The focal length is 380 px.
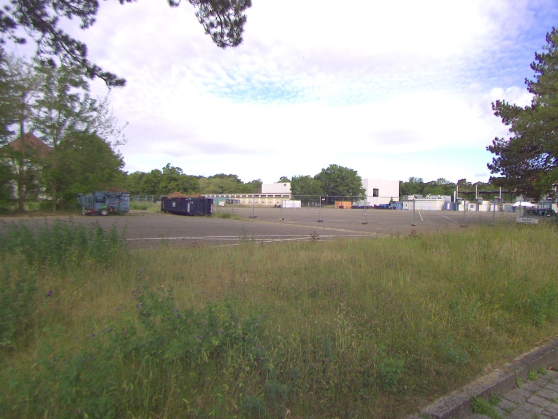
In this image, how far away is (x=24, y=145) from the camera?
24.8 meters

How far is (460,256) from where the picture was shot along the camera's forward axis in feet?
25.8

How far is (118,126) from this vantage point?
27.8 m

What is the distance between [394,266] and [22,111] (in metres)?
24.8

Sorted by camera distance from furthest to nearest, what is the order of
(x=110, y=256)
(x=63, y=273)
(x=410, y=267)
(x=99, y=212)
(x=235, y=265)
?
(x=99, y=212) > (x=410, y=267) > (x=235, y=265) > (x=110, y=256) > (x=63, y=273)

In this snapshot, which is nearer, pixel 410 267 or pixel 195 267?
pixel 195 267

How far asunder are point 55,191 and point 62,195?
1.84 ft

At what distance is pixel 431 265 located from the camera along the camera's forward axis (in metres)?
7.12

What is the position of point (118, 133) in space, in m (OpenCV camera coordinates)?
(-11.30, -5.19, 27.60)

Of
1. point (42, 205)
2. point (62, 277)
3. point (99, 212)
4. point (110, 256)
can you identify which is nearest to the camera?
point (62, 277)

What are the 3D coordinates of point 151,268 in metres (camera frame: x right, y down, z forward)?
(-1.90, 0.86, 5.83)

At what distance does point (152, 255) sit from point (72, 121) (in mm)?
24291

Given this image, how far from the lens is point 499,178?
29329 millimetres

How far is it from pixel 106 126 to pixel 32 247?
962 inches

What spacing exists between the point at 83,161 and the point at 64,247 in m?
20.7

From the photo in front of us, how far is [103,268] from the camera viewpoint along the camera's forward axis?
5.79 metres

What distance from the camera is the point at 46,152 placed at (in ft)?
81.7

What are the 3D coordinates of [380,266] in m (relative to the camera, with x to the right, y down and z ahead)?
(1.84, 0.98, 6.68)

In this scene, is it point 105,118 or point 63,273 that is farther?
point 105,118

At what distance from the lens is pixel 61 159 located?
23481 mm

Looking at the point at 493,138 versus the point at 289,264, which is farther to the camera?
the point at 493,138

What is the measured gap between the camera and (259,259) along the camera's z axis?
6935 millimetres

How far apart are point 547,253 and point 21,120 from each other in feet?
91.8
